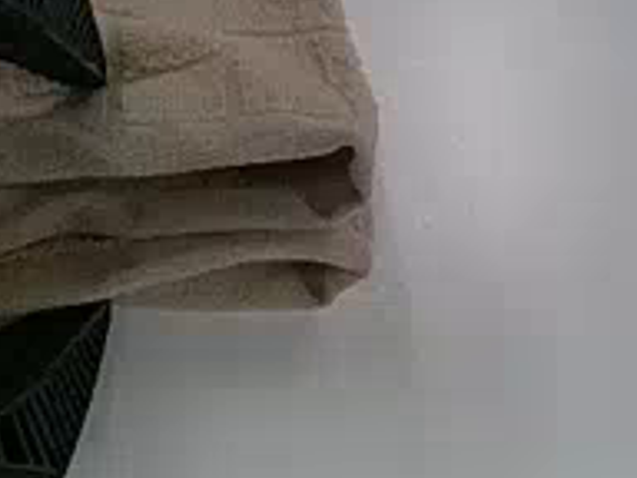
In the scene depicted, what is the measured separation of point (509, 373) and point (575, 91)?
13.5 cm

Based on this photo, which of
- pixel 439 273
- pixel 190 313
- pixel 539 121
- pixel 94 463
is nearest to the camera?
pixel 94 463

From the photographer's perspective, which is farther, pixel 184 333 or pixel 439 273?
pixel 439 273

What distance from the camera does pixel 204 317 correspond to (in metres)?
0.202

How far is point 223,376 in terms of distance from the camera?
0.642 feet

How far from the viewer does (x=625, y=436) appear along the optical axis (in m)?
0.227

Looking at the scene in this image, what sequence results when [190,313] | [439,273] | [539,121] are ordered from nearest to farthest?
1. [190,313]
2. [439,273]
3. [539,121]

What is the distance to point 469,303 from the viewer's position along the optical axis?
0.756 ft

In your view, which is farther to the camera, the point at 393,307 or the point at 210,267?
the point at 393,307

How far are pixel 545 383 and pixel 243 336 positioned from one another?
98 millimetres

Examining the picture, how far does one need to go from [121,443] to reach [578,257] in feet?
0.540

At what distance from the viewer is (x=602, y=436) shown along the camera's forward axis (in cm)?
22.5

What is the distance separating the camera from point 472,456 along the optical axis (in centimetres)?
20.8

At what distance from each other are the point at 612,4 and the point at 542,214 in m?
0.141

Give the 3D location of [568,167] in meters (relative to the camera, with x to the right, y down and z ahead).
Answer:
(0.097, -0.028, 0.273)

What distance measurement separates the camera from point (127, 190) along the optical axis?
0.649 feet

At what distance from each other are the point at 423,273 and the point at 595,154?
10.4cm

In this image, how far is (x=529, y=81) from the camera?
11.30 inches

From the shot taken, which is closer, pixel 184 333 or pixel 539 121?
pixel 184 333

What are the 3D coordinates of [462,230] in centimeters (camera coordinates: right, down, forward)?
(4.9, -0.3, 24.2)

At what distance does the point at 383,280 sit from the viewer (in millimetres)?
224

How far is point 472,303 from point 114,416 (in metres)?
0.113

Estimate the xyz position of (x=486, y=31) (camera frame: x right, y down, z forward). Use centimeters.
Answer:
(7.0, -8.6, 29.1)
